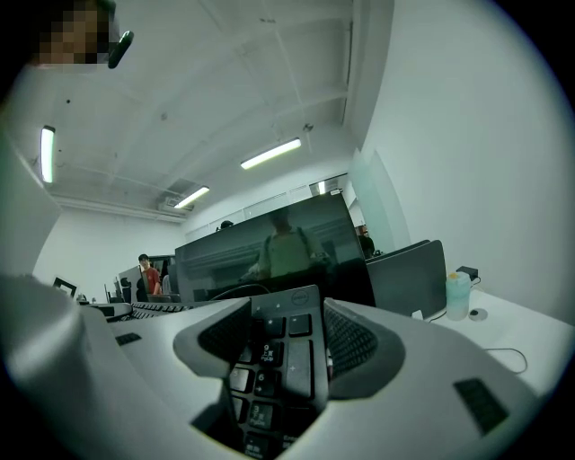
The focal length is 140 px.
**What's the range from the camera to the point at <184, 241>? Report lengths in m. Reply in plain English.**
From the viewpoint of this photo, the point at <184, 241> is 3.79 m away.

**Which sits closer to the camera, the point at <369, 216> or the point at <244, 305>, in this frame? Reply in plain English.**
Between the point at <369, 216> and the point at <244, 305>, the lens is nearest to the point at <244, 305>.

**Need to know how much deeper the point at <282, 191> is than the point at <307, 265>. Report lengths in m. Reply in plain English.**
Subtracting the depth of the point at <307, 265> from that of the point at <282, 191> gives 2.65 m.

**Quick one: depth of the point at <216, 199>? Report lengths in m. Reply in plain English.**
Looking through the camera, the point at <216, 199> is about 3.44 m away.

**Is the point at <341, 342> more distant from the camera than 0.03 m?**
Yes

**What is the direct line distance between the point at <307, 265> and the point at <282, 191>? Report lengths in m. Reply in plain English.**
The estimated distance from the point at <282, 191> to the point at <307, 265> is 2.83 m.

